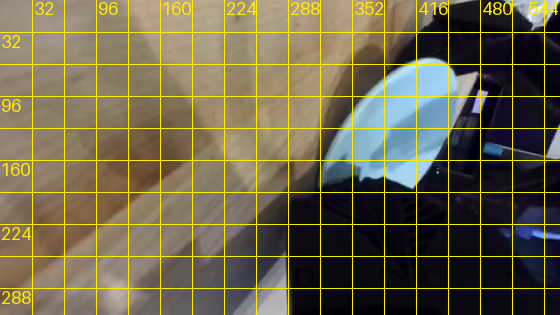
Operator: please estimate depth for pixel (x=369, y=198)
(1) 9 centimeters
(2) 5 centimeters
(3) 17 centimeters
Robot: (3) 17 centimeters
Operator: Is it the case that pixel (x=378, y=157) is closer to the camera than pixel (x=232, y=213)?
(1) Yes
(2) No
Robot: (2) No
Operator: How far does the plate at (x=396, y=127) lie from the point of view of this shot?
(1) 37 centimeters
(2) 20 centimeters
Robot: (2) 20 centimeters
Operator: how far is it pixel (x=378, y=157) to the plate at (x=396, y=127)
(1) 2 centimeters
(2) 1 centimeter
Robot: (1) 2 centimeters
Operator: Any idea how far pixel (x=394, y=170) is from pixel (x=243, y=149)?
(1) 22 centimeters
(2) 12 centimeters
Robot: (2) 12 centimeters
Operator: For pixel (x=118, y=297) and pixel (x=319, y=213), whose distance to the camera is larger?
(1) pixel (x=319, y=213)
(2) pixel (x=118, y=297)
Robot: (1) pixel (x=319, y=213)
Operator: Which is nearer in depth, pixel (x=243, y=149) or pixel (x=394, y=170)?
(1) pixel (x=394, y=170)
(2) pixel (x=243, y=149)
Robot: (2) pixel (x=243, y=149)
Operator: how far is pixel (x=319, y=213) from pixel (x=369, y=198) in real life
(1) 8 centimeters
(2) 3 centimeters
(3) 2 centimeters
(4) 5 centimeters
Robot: (2) 3 centimeters
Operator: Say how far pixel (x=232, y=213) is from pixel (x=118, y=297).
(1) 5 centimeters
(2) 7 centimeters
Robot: (1) 5 centimeters
